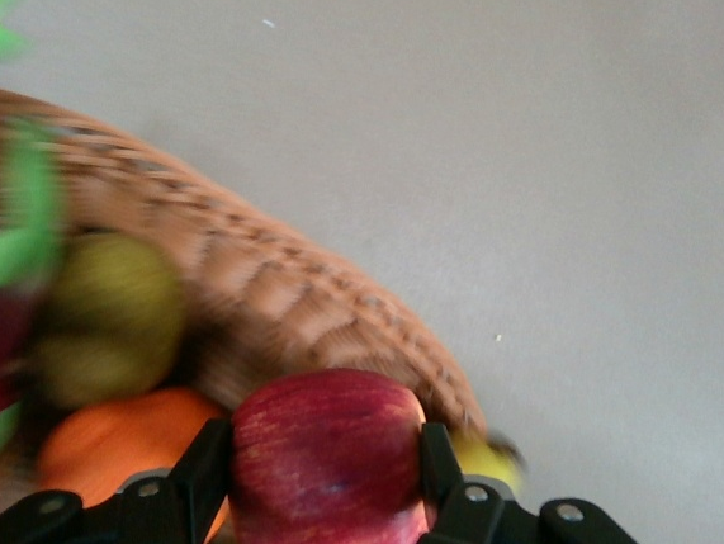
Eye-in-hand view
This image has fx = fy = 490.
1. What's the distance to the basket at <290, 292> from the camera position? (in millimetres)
206 millimetres or so.
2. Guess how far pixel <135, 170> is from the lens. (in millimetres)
Roughly 171 millimetres from the viewpoint.
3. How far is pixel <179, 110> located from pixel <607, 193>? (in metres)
It's about 0.251 metres.
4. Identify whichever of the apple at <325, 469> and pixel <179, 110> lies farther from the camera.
The farther one is pixel <179, 110>.
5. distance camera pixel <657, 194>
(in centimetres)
That's 31.5 centimetres.
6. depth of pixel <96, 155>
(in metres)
I'd say 0.168 metres.
